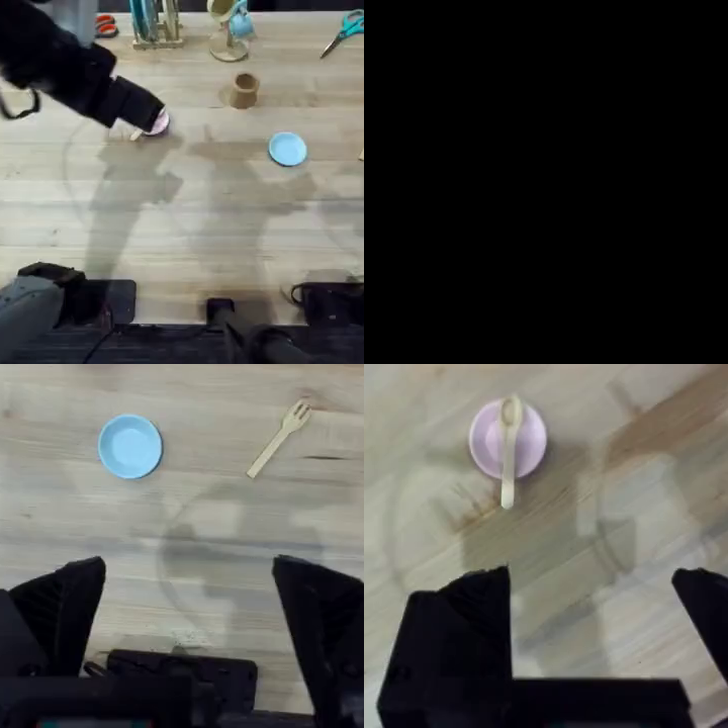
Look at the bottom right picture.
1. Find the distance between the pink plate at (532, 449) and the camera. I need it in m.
0.383
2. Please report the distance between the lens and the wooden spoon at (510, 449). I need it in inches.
15.0
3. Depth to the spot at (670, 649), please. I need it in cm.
44.4
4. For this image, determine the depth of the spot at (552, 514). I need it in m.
0.405
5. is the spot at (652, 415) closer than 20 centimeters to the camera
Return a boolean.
False
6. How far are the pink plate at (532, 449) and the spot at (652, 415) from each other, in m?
0.133
